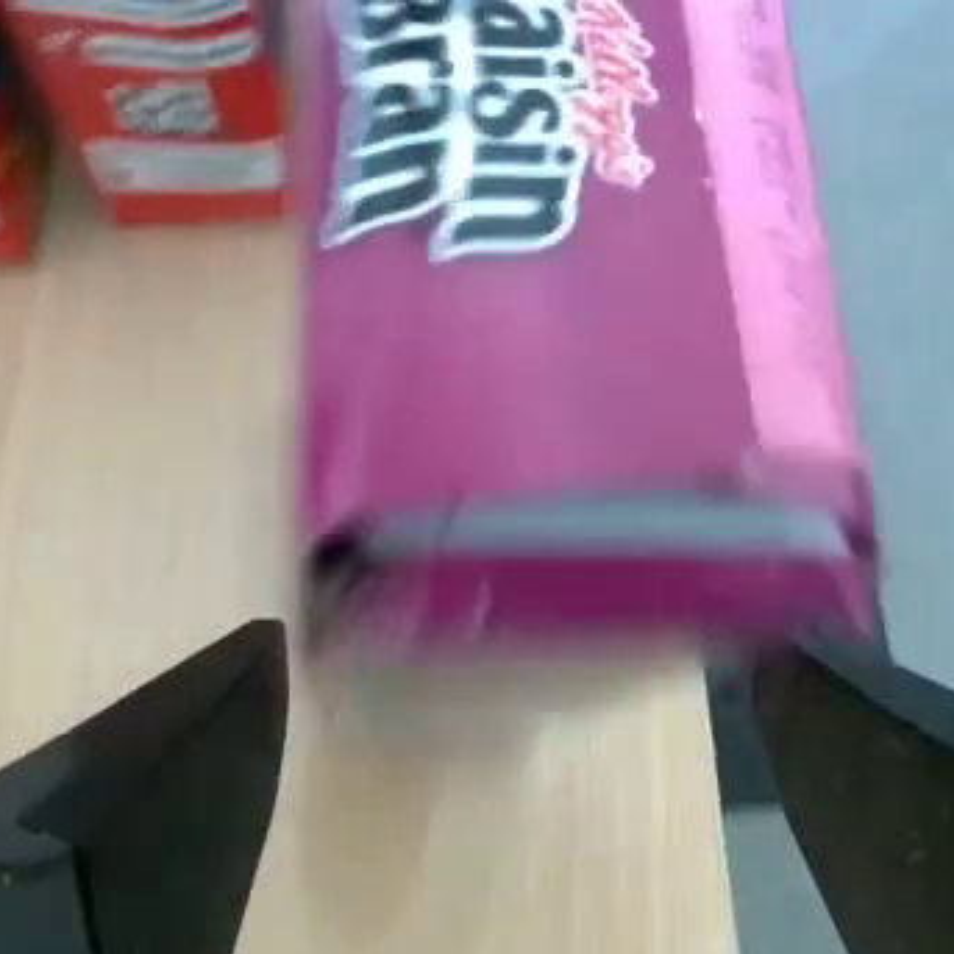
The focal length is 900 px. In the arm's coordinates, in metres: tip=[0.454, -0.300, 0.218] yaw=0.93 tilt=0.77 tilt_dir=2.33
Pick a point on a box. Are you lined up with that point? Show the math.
Box: at (582, 265)
Where the gripper would land, going straight down: (525, 657)
Gap right in the image ≈ -0.010 m, after correcting for the viewing angle (in raw pixels, the point is right of the landing spot)
Gap up in the image ≈ 0.012 m
Image right, in the arm's axes = (cos(yaw), sin(yaw)) = (cos(0.93), sin(0.93)) = (0.598, 0.802)
Image up, in the arm's axes = (-sin(yaw), cos(yaw)) = (-0.802, 0.598)
Move = gap right × image right + gap up × image up = -0.010 × (0.598, 0.802) + 0.012 × (-0.802, 0.598) = (-0.016, -0.001) m
Goal = tip + move = (0.454, -0.300) + (-0.016, -0.001) = (0.438, -0.301) m
Length of the move = √((-0.016)² + (-0.001)²) = 0.016 m
Lined up (within 0.02 m)? 0.016 < 0.02, so yes
